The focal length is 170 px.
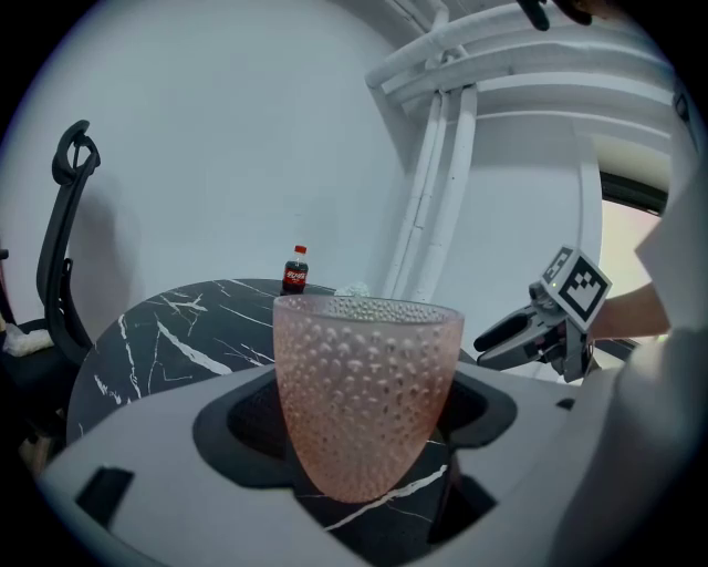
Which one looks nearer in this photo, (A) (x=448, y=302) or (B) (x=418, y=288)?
(B) (x=418, y=288)

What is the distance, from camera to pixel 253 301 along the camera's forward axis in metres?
0.387

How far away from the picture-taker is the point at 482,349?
220 millimetres

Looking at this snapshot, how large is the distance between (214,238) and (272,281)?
34.8 cm

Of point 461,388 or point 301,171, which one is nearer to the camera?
point 461,388

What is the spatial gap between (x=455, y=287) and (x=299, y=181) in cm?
94.2

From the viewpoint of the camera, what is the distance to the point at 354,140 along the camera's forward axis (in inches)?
30.88

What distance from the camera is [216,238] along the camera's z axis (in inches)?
22.81

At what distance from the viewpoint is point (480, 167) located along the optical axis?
0.682 metres

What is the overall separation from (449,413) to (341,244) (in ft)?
3.038

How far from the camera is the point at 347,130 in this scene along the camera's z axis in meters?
0.742

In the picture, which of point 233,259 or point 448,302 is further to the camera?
point 448,302

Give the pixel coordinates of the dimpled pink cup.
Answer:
(364,388)

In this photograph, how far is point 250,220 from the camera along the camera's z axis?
0.644 meters

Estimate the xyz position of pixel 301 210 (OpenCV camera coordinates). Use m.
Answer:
(-0.269, -0.348, 0.761)

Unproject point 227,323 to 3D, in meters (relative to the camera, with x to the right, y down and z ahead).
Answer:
(-0.244, 0.080, 0.264)

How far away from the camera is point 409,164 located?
103.8cm

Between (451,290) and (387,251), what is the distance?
0.506m
